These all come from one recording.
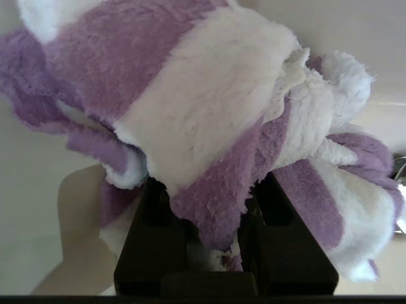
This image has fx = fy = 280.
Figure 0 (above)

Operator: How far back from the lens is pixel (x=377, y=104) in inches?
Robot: 8.4
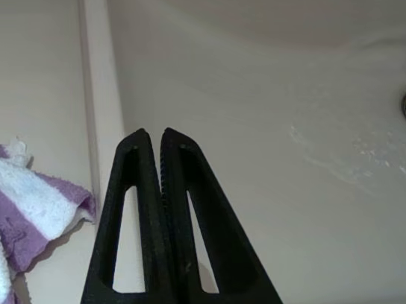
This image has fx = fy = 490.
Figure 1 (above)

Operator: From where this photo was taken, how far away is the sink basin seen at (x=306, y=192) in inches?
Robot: 14.7
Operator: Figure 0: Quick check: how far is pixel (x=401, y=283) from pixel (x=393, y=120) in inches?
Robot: 5.1
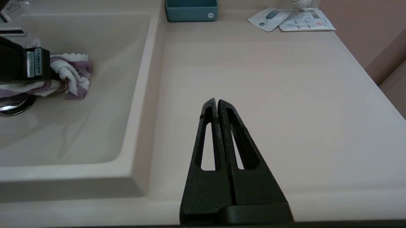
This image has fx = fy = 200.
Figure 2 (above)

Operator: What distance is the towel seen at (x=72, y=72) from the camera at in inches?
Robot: 14.8
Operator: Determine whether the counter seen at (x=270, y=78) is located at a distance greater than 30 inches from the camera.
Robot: No.
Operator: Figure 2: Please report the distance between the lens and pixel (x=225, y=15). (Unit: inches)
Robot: 19.3
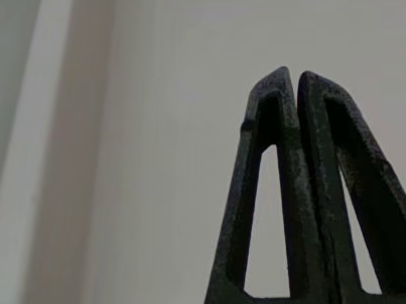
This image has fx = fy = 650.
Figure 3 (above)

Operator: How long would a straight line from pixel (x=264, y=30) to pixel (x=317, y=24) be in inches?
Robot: 1.2
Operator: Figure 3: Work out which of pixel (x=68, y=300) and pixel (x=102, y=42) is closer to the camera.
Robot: pixel (x=68, y=300)
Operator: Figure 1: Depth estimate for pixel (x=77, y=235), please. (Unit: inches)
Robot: 10.4
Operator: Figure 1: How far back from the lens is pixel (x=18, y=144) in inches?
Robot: 11.5
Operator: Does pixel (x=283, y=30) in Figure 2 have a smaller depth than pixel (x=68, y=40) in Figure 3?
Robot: No.
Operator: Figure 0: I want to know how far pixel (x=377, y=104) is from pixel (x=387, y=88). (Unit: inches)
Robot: 0.5
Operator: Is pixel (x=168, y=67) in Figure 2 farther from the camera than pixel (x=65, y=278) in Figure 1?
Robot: Yes.
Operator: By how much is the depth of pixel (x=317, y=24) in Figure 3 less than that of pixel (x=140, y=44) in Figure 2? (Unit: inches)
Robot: 2.5
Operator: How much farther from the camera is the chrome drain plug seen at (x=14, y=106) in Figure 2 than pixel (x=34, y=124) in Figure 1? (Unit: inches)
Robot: 2.5
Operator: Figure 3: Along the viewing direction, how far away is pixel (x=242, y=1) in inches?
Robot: 14.1
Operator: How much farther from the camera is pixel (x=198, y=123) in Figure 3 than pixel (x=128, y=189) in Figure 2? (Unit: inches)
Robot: 3.5
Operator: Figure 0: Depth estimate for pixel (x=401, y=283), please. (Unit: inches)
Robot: 9.0
